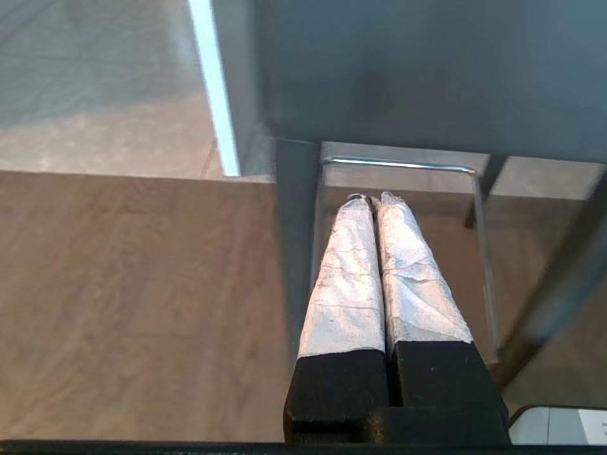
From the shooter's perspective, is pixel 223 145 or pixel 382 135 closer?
pixel 382 135

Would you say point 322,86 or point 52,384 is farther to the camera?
point 52,384

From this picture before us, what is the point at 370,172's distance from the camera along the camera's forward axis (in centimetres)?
111.2

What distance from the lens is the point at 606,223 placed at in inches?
14.85

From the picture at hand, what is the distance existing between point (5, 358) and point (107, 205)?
0.393m

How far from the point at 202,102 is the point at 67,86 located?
17.83 inches

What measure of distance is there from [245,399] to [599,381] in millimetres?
656

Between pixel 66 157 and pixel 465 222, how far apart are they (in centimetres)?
106.0

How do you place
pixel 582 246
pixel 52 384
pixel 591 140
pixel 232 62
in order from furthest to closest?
pixel 232 62
pixel 52 384
pixel 582 246
pixel 591 140

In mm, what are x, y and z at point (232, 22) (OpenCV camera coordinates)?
(-155, -452, 923)

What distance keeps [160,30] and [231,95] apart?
962 mm

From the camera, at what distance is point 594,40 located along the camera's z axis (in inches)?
9.87

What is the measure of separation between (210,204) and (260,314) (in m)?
0.337

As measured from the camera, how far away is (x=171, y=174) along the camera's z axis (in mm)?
1104

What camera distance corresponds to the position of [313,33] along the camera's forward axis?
278 mm

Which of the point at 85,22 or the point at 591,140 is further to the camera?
the point at 85,22

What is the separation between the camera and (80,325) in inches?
32.41

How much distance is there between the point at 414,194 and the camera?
105.2 centimetres

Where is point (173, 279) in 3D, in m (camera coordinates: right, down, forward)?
(-0.272, 0.109, 0.890)

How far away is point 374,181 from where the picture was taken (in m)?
1.089

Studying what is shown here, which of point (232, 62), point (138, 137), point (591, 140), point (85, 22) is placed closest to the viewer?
point (591, 140)

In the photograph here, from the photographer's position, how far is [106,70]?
57.82 inches

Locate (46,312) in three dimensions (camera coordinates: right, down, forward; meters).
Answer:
(-0.504, 0.168, 0.844)
